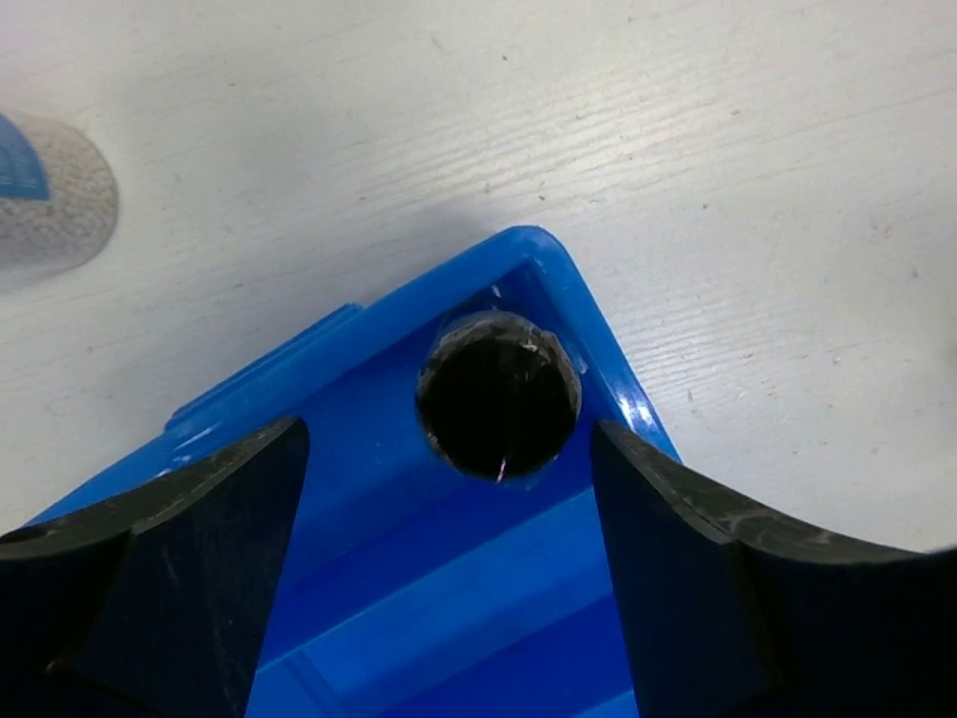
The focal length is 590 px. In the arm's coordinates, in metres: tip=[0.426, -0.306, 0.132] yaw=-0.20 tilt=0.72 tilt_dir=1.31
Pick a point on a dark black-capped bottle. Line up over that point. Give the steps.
Dark black-capped bottle: at (498, 394)
Going straight down, the gripper lands at: (446, 430)
Error right in the picture ~ 0.012 m
Error up in the picture ~ 0.011 m
Picture right, in the arm's axes = (cos(yaw), sin(yaw)) = (cos(-0.20), sin(-0.20)) = (0.980, -0.199)
Picture up, in the arm's axes = (-sin(yaw), cos(yaw)) = (0.199, 0.980)
Move = error right * picture right + error up * picture up = 0.012 * (0.980, -0.199) + 0.011 * (0.199, 0.980) = (0.014, 0.008) m
Target = tip + move = (0.426, -0.306) + (0.014, 0.008) = (0.440, -0.298) m
Length of the move = sqrt(0.014**2 + 0.008**2) = 0.016 m
Lined up before moving (within 0.02 m)? 0.016 < 0.02, so yes
